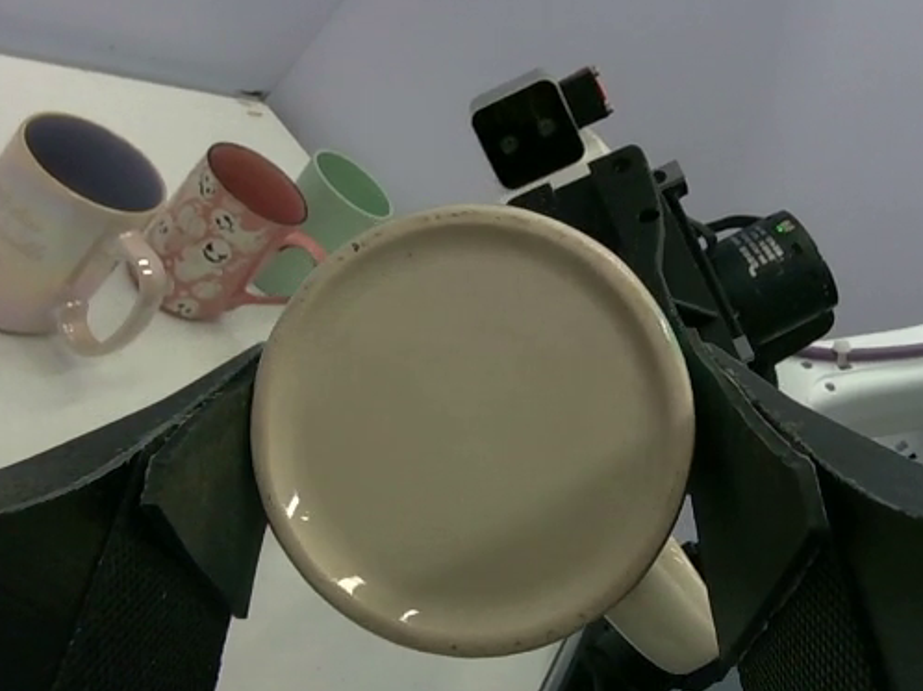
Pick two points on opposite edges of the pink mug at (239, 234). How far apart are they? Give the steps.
Real size ≈ 13.6 cm
Edge pixels: (172, 312), (289, 178)
Size in the image = √((289 - 172)² + (312 - 178)²) = 178 px
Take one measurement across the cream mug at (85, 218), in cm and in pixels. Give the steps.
Real size ≈ 13.4 cm
Edge pixels: (15, 333), (130, 145)
Size in the image = √((130 - 15)² + (333 - 145)²) = 220 px
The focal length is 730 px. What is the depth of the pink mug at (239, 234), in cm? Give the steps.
Depth = focal length · real size / size in the image = 730 · 13.6 / 178 = 55.8 cm
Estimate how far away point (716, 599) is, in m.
0.112
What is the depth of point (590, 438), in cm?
11.7
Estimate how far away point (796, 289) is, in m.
0.343
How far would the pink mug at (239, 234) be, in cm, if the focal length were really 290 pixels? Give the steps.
Depth = focal length · real size / size in the image = 290 · 13.6 / 178 = 22.2 cm
